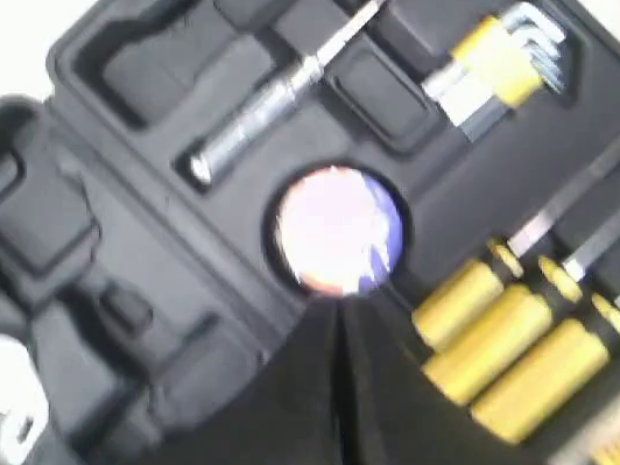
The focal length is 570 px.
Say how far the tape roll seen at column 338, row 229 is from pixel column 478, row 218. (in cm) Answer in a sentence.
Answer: The segment joining the tape roll seen at column 338, row 229 and pixel column 478, row 218 has a length of 5.9 centimetres.
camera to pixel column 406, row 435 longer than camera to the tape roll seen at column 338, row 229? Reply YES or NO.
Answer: NO
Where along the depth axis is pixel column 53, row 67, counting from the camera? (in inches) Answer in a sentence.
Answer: Pixel column 53, row 67 has a depth from the camera of 9.3 inches.
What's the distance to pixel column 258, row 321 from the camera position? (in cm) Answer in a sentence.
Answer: The range from the camera to pixel column 258, row 321 is 24.3 centimetres.
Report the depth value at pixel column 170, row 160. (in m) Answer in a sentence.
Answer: The estimated depth of pixel column 170, row 160 from the camera is 0.240 metres.
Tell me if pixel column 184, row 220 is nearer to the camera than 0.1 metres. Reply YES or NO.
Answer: NO
